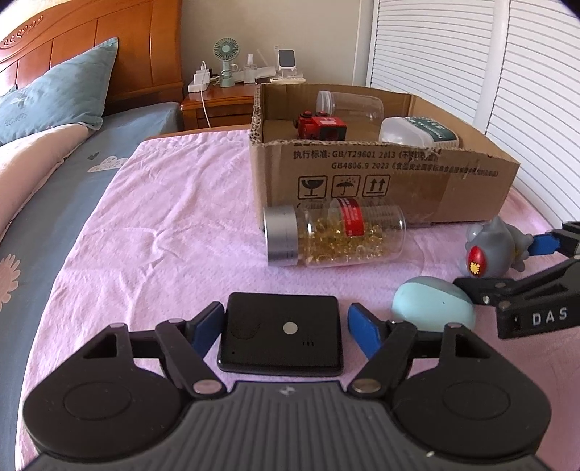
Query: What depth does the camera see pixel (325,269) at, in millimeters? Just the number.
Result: 187
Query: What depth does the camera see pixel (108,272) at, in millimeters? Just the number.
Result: 178
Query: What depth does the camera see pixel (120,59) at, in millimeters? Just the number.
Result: 710
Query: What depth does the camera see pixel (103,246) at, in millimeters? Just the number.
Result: 199
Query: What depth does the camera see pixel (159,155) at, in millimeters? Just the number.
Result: 323
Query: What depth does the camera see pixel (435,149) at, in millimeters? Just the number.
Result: 169
